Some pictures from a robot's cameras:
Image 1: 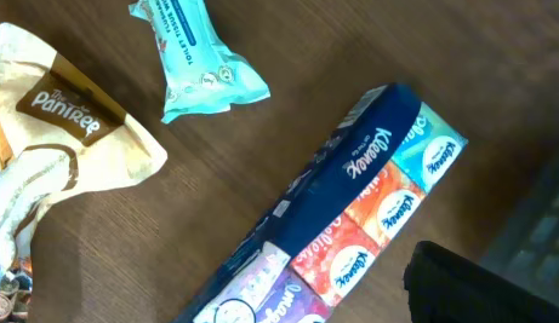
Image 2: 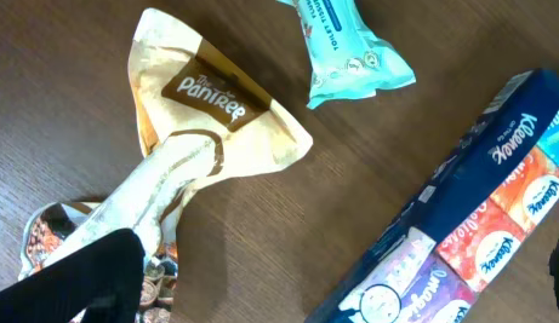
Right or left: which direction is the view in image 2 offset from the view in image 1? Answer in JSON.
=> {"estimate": "left"}
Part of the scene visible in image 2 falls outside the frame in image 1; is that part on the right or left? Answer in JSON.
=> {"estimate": "left"}
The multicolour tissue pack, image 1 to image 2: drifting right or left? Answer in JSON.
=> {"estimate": "right"}
